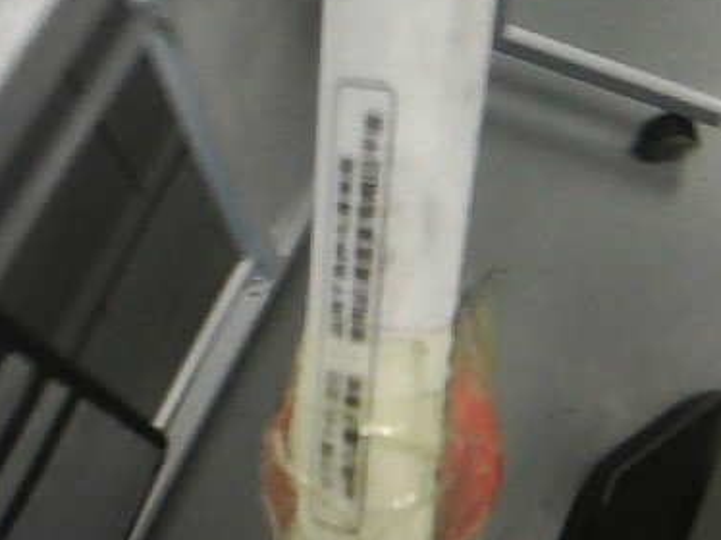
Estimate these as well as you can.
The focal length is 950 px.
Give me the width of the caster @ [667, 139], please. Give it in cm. 6.8cm
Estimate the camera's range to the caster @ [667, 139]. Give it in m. 1.081m
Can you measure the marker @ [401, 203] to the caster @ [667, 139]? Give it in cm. 109.2cm
